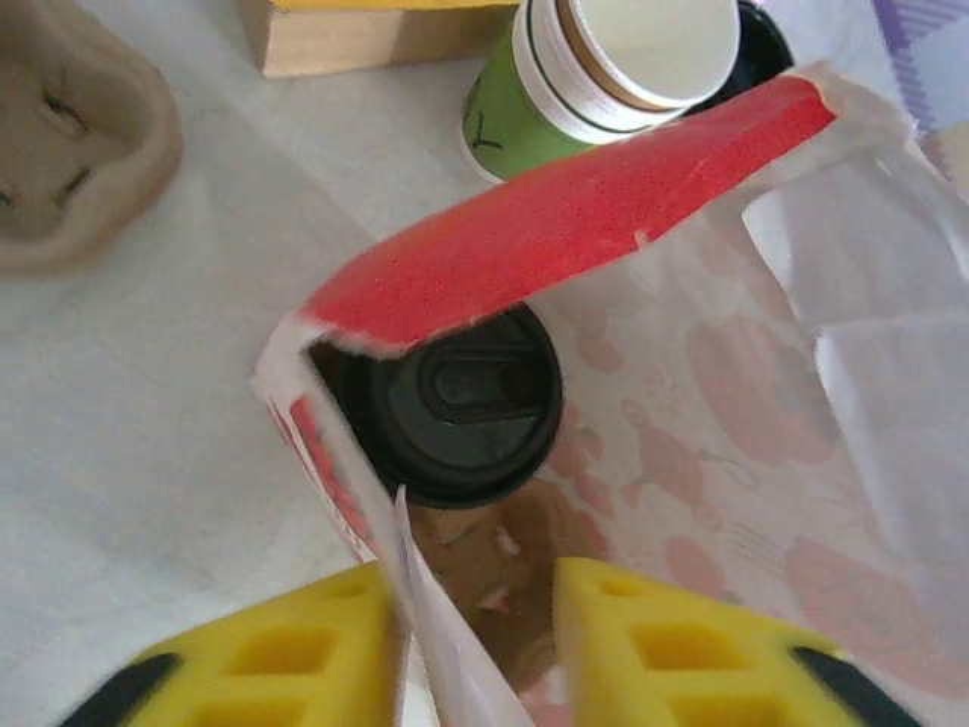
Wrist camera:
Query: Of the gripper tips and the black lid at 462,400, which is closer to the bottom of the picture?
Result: The gripper tips
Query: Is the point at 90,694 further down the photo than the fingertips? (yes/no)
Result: Yes
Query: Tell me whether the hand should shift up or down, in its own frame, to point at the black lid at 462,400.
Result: Down
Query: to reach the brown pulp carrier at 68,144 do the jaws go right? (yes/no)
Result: No
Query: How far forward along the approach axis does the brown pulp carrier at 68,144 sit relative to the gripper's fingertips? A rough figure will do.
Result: 0.21 m
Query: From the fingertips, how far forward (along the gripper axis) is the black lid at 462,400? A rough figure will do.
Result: 0.11 m
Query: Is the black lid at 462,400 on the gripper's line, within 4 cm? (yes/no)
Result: Yes
